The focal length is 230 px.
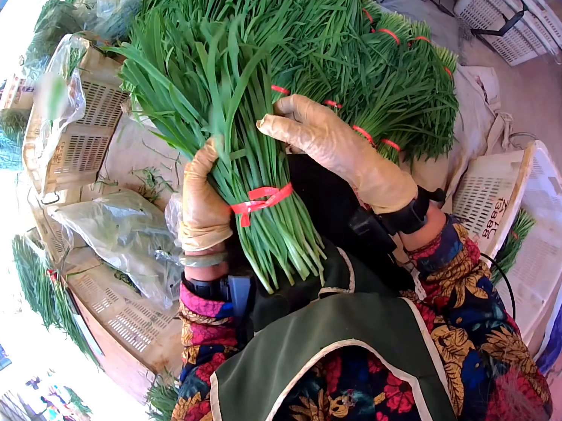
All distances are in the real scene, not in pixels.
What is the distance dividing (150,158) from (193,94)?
0.787m

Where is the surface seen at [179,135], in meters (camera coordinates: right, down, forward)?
(-0.114, -0.084, 0.231)

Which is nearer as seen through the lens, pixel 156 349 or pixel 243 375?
pixel 243 375

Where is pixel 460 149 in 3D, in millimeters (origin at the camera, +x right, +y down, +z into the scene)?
(622, -211, 602)

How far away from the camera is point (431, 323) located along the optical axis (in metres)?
0.167

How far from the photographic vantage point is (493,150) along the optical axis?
61.9 cm

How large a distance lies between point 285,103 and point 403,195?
17.1cm

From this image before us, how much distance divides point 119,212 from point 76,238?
318mm

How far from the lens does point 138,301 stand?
2.512ft

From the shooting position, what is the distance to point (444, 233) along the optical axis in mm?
219

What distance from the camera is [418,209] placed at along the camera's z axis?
0.720 ft

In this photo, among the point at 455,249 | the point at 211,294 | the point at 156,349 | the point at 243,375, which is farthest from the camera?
the point at 156,349

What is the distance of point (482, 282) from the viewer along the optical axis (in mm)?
189

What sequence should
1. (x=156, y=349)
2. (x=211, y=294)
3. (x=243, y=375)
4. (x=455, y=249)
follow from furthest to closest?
(x=156, y=349) > (x=211, y=294) > (x=455, y=249) > (x=243, y=375)

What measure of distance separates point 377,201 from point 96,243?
907mm

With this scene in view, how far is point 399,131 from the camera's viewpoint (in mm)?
599

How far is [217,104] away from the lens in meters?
0.220

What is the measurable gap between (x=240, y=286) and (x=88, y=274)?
35.27 inches

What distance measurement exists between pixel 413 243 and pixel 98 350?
44.66 inches

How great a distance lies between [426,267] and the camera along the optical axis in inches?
9.59

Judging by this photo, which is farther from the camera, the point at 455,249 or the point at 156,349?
the point at 156,349

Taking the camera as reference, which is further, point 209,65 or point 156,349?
point 156,349

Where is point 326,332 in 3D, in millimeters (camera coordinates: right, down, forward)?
(36, 97, 164)
